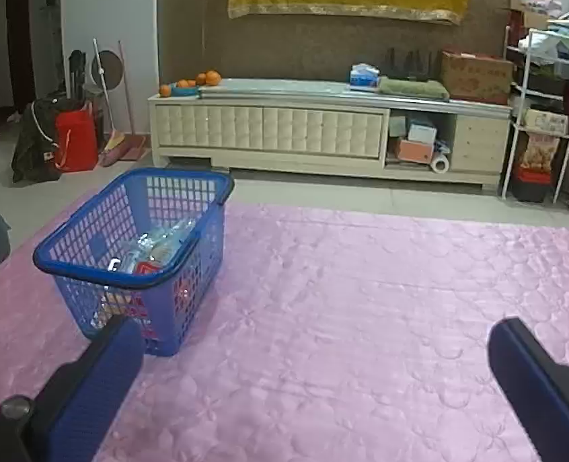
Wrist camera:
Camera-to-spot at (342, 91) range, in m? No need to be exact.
1.8 metres
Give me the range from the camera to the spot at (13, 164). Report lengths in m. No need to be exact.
1.8 metres
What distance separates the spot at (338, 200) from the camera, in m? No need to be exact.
1.7 metres
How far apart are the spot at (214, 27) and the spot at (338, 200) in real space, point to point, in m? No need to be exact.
1.1 metres
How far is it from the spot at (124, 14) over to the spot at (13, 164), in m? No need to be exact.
1.0 metres
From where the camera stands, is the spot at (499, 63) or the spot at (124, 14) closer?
the spot at (499, 63)
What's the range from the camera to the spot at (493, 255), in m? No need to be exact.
0.6 metres
